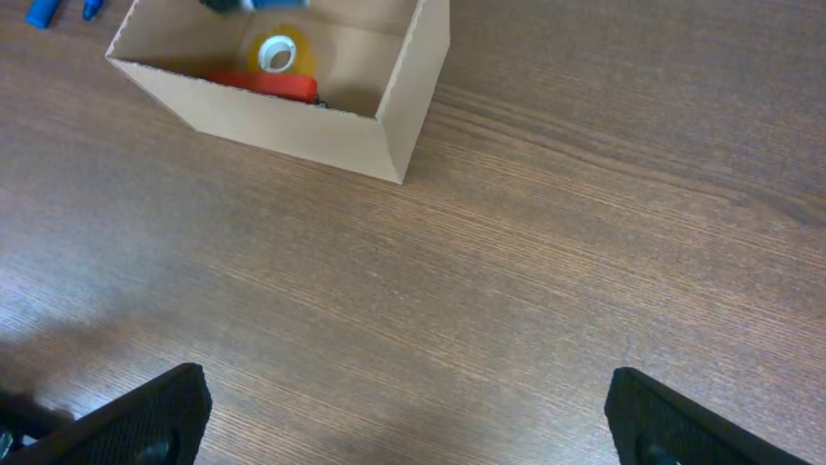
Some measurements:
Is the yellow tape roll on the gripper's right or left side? left
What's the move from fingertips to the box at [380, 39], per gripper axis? left: 28 millimeters, up: 72 millimeters and forward: 333 millimeters
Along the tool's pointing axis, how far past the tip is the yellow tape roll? 338 millimeters
